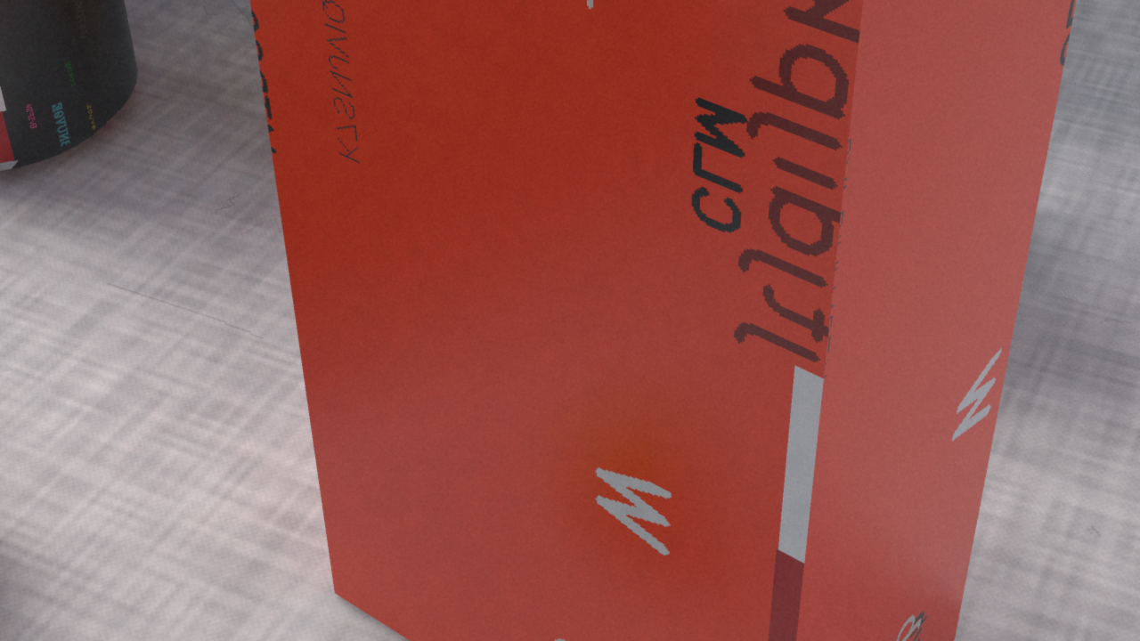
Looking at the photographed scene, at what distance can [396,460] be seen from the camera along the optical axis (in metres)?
0.302

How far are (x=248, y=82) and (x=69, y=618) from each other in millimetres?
198

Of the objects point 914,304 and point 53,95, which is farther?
point 53,95

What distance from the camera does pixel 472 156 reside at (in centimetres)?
24.7

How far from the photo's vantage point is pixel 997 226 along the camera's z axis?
257 millimetres

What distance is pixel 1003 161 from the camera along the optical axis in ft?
0.813

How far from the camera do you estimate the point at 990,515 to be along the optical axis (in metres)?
0.358

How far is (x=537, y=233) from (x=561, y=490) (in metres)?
0.048

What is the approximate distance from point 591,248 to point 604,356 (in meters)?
0.018

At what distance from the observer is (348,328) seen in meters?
0.290

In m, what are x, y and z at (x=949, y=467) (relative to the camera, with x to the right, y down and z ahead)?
(0.062, 0.024, 0.285)

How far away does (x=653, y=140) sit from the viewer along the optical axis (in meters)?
0.222

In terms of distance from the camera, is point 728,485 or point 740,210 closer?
point 740,210

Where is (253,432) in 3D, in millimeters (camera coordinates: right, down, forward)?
(-69, 24, 380)

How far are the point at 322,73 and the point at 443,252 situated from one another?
0.104ft

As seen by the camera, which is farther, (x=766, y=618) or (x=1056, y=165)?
(x=1056, y=165)

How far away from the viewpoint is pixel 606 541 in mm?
275

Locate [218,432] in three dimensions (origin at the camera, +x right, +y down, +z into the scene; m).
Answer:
(-0.076, 0.024, 0.380)

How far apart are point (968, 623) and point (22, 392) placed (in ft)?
0.690

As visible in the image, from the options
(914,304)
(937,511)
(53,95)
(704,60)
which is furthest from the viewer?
(53,95)

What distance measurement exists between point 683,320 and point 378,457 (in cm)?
8.8

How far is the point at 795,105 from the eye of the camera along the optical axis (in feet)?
0.670

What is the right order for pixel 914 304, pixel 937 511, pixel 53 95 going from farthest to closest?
1. pixel 53 95
2. pixel 937 511
3. pixel 914 304
